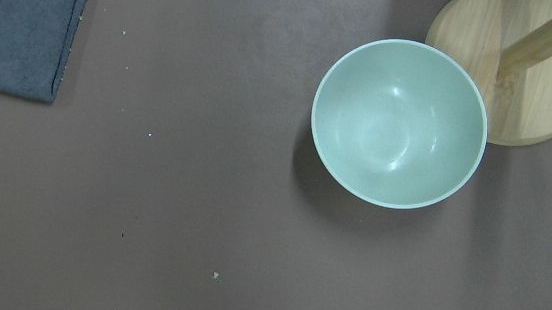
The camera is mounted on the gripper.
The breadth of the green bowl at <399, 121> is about 13.5 cm.
